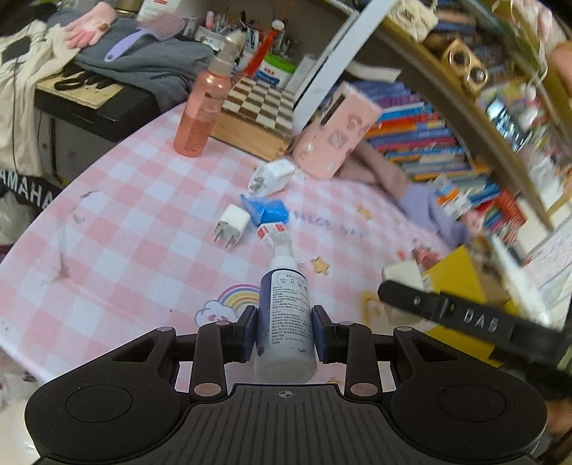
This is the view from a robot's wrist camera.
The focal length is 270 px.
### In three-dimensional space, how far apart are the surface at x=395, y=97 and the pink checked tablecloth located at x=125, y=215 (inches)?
around 24.7 in

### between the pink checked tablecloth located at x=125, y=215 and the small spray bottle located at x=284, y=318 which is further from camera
the pink checked tablecloth

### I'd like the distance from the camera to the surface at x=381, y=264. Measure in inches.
around 15.7 in

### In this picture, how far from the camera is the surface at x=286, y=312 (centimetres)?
around 13.0 cm

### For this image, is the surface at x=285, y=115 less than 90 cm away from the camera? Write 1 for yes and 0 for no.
1

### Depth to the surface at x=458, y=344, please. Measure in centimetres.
around 25.8 cm

